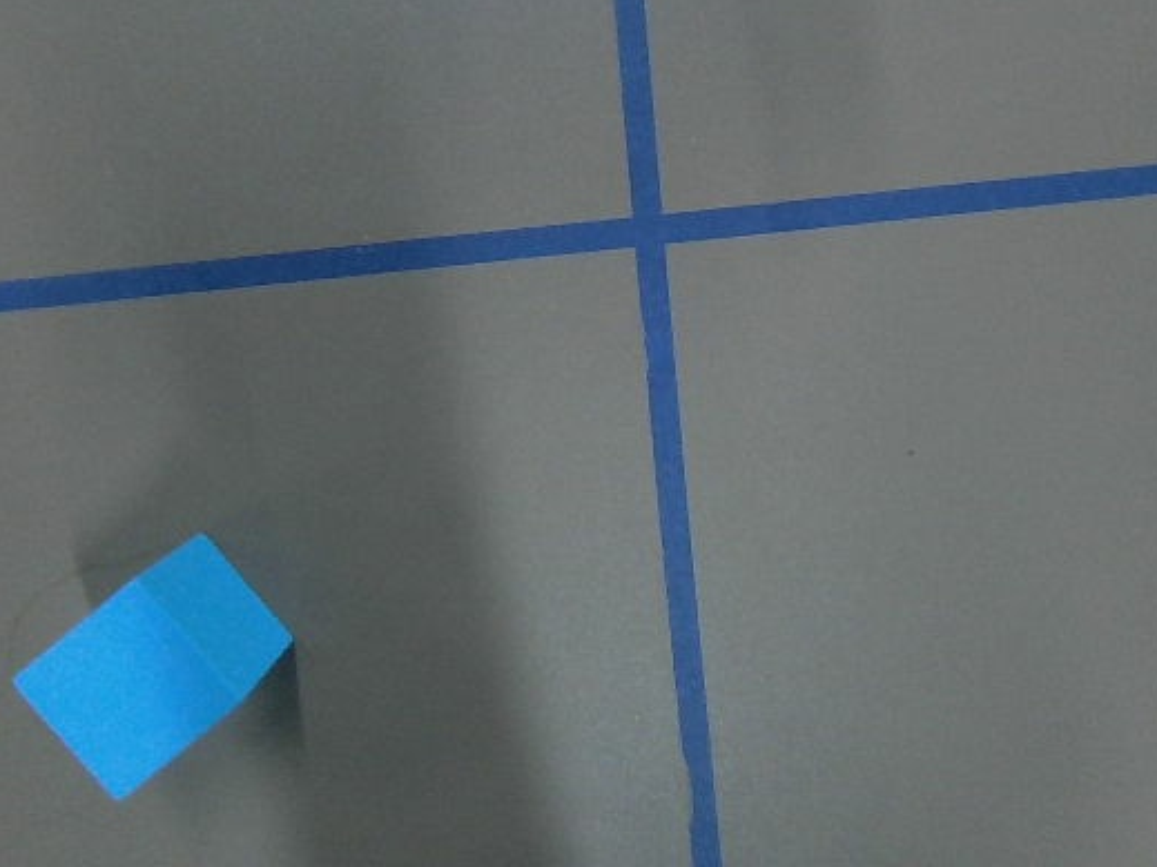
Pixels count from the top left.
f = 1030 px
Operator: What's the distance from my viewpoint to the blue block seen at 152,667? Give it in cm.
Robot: 29.6 centimetres
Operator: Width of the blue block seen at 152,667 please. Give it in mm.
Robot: 48 millimetres
